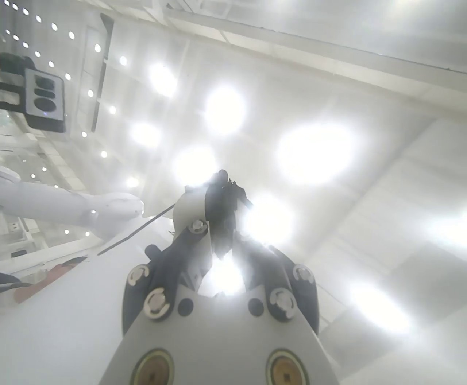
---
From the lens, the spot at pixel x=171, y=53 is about 2.88 m away.
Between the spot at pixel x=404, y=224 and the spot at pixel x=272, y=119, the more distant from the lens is the spot at pixel x=272, y=119.
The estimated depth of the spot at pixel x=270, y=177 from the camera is 2.30 m.
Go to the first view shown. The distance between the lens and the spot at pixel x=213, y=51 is 2.47 m.
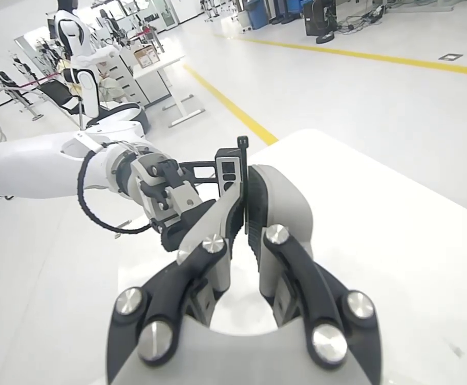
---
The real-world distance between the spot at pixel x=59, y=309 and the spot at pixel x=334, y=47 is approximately 3.68 m.
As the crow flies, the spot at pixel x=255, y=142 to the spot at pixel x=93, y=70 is 1.94 m.
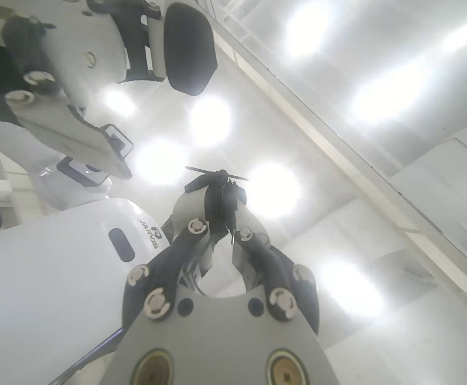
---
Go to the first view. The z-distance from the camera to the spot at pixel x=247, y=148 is 2.37 m.
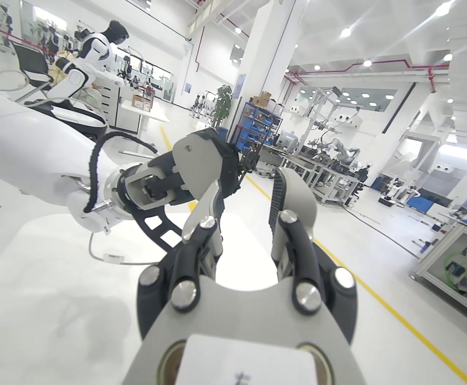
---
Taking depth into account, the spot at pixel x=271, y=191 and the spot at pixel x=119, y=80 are 2.95 m apart.
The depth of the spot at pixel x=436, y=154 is 5.28 m.
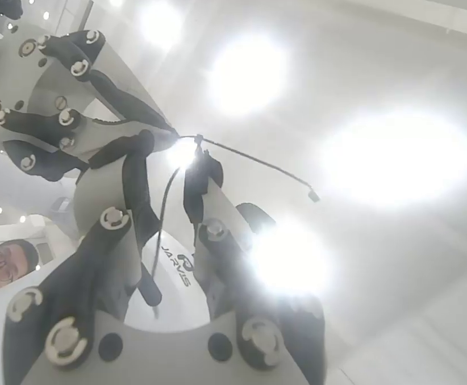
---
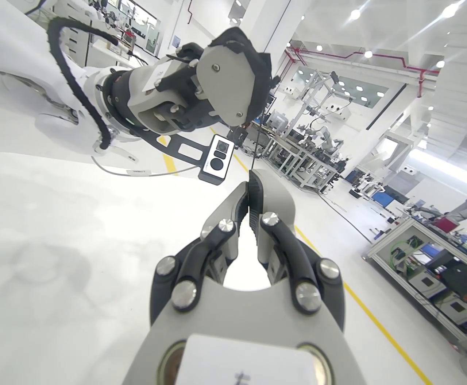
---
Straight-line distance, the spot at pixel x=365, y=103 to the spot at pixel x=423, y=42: 2.34 m.
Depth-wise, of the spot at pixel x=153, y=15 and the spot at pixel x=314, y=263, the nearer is the spot at pixel x=314, y=263.
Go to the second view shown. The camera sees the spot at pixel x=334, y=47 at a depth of 2.72 m.
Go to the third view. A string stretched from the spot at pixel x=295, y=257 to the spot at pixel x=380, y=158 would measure 1.76 m.
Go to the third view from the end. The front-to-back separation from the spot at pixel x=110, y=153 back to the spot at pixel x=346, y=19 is 2.01 m.
